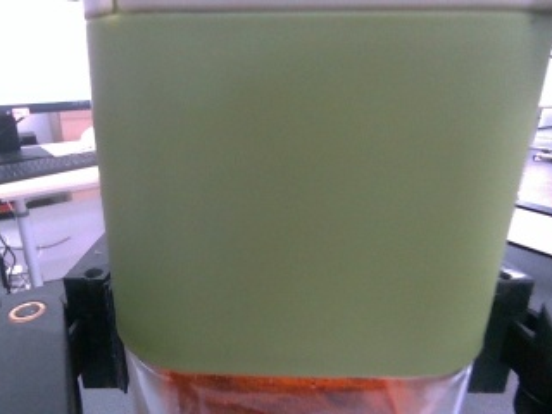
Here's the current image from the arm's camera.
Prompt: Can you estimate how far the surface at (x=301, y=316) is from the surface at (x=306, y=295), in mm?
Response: 4

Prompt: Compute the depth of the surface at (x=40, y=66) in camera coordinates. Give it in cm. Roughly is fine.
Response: 114

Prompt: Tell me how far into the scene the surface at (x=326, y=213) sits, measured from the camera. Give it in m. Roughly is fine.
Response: 0.06

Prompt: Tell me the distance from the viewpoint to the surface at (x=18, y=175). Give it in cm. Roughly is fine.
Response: 98

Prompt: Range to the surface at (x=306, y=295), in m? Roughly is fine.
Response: 0.06

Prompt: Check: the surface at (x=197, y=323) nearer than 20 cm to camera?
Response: yes

